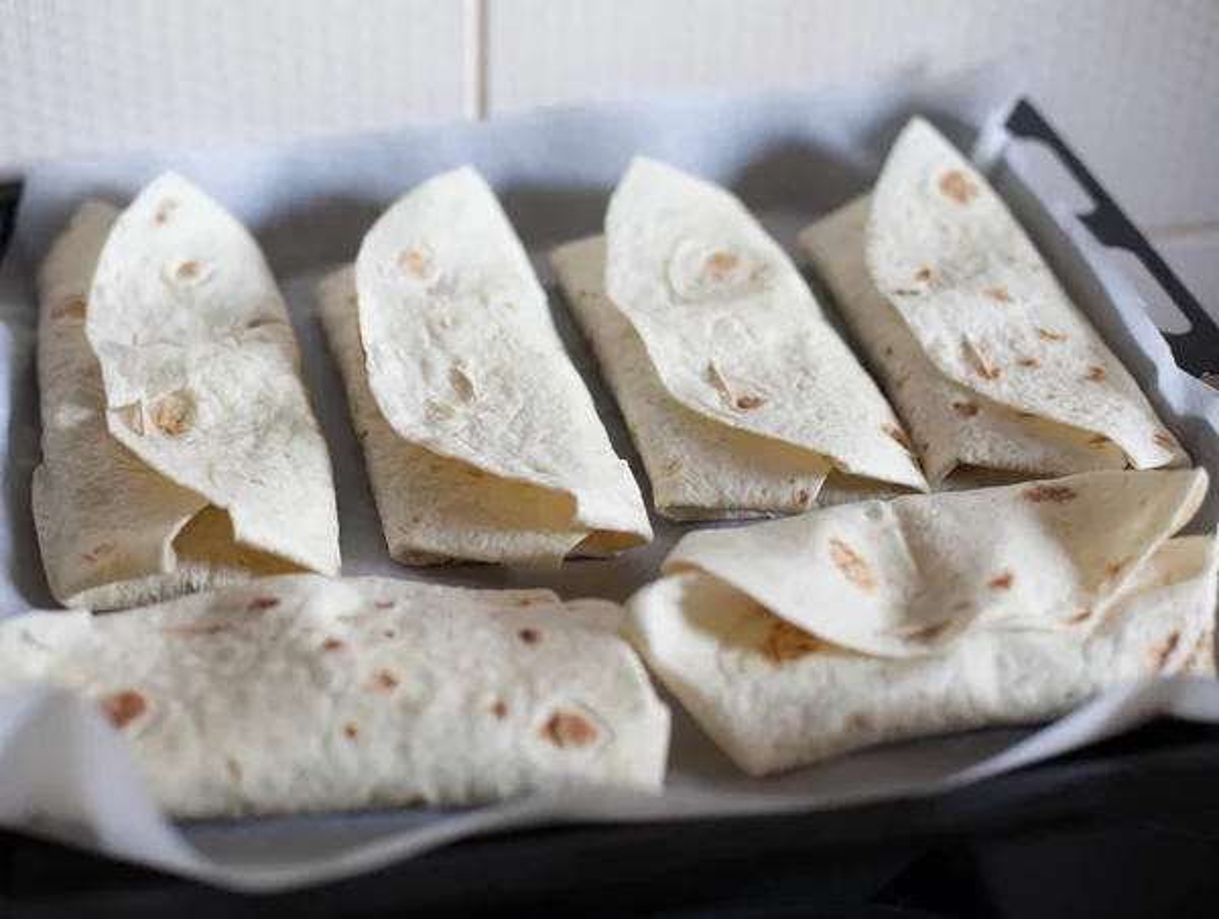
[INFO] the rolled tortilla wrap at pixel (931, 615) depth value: 61.2cm
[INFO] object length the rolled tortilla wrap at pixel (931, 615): 14.5cm
